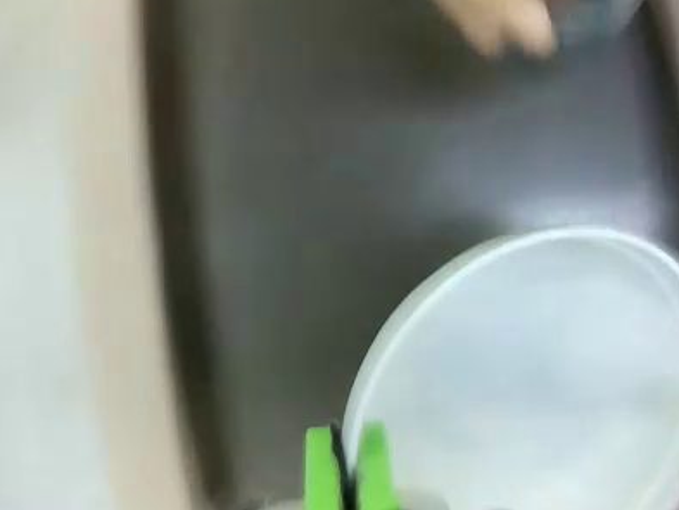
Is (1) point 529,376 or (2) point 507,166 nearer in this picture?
(1) point 529,376

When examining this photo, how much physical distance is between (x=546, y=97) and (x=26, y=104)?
294 millimetres

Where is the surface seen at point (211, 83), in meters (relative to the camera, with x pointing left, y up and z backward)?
(0.067, 0.089, -0.316)

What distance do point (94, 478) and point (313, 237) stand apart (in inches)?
8.25

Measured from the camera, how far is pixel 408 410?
0.160 m

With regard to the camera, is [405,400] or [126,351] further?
[126,351]

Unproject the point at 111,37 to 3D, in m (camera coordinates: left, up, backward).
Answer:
(0.130, 0.123, -0.326)

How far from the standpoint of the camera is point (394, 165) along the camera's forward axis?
306mm

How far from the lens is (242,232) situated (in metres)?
0.319

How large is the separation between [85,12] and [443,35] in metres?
0.205

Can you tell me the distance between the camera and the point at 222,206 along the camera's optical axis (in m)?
0.318

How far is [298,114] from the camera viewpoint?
31.1cm

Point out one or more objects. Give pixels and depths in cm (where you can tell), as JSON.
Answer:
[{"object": "bowl", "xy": [545, 379]}, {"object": "tray", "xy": [330, 172], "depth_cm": 31.0}]

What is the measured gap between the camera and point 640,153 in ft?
0.988

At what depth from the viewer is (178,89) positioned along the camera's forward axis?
31.7 cm

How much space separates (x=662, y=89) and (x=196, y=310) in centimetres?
27.7

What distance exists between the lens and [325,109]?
1.012 feet
